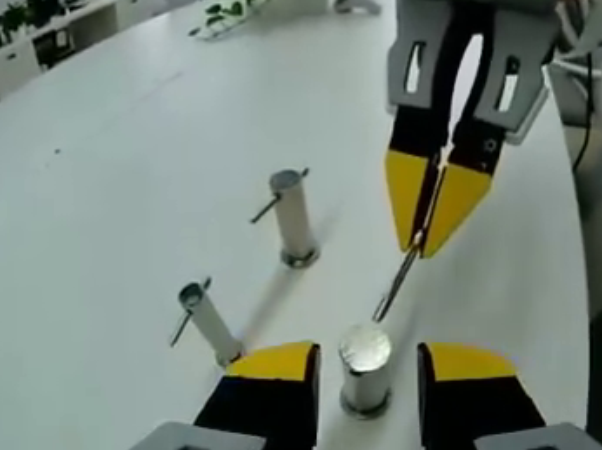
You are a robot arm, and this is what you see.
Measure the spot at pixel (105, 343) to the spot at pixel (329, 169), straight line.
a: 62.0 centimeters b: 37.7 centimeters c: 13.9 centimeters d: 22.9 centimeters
d: 22.9 centimeters

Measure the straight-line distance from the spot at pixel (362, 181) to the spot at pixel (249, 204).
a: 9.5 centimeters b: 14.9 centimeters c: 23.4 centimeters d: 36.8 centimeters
a: 9.5 centimeters

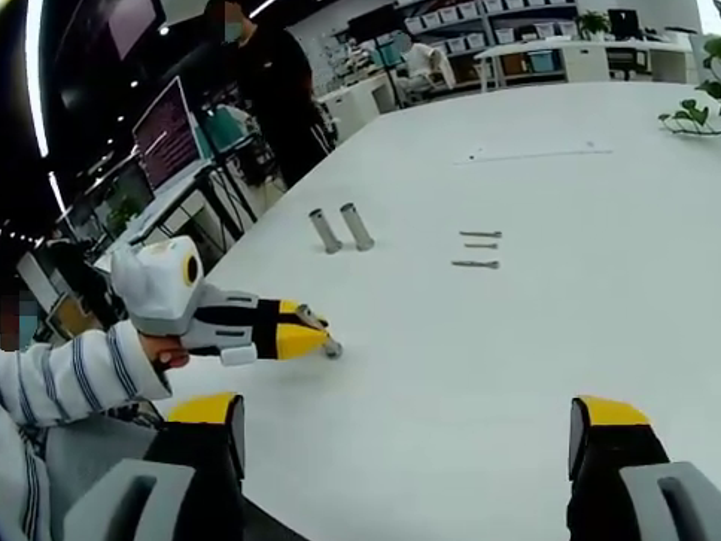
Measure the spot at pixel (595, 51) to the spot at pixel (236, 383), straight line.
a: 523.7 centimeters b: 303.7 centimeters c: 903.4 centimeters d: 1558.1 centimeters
b: 303.7 centimeters

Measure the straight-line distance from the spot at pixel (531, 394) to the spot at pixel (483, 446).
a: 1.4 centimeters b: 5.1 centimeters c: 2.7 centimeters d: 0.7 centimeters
b: 5.1 centimeters

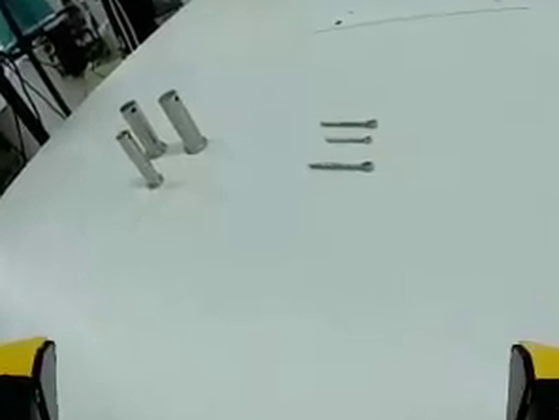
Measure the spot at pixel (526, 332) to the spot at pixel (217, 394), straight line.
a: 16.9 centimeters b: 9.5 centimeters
a: 16.9 centimeters

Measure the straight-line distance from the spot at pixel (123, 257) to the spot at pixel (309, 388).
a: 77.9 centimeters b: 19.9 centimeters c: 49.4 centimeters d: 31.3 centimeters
b: 19.9 centimeters

